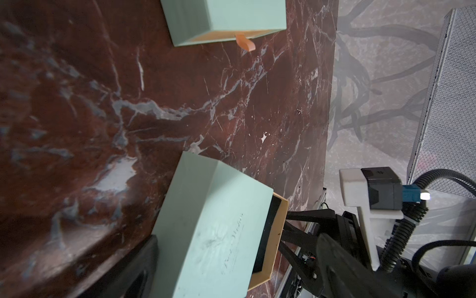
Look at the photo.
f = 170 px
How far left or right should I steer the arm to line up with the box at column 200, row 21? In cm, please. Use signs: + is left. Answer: 1.8
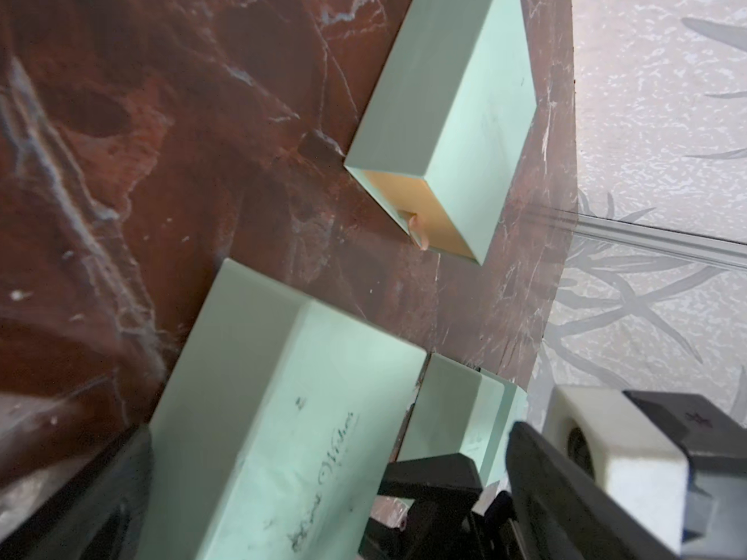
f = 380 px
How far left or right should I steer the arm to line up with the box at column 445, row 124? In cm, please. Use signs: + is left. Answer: -4.0
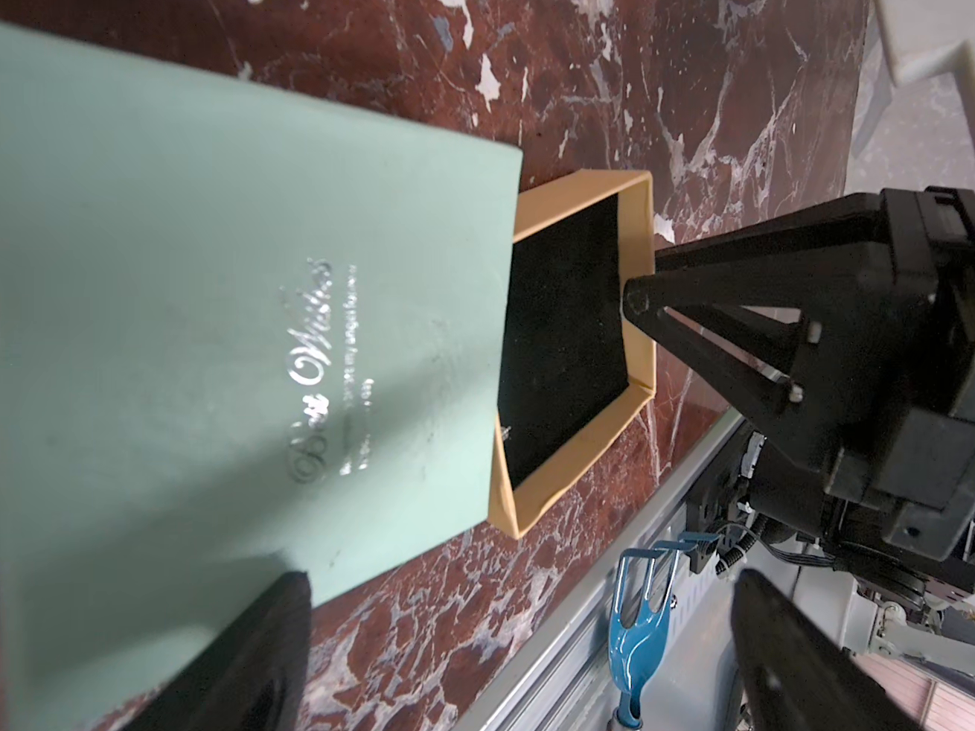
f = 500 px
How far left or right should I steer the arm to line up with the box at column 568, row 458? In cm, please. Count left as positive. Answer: -1.8
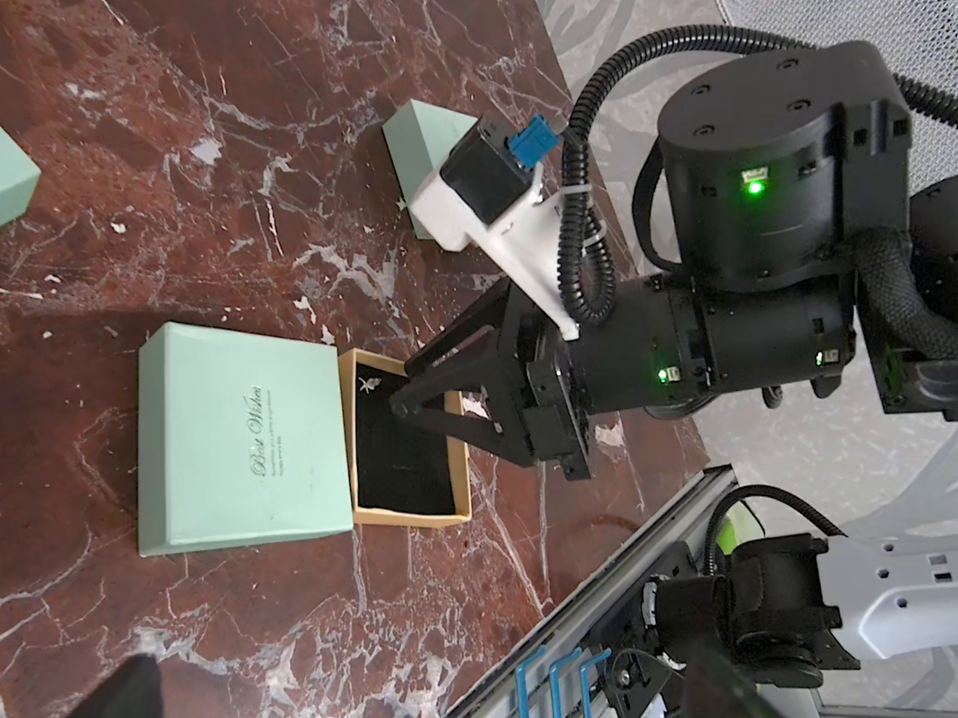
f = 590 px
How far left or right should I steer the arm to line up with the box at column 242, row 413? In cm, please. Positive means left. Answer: 8.2
